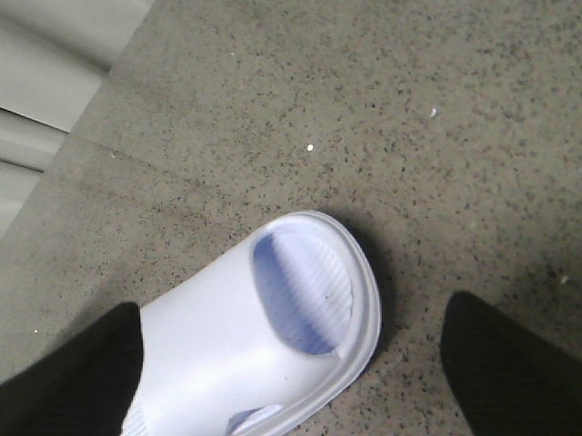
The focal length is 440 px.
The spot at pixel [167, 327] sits 22.9 centimetres from the camera.
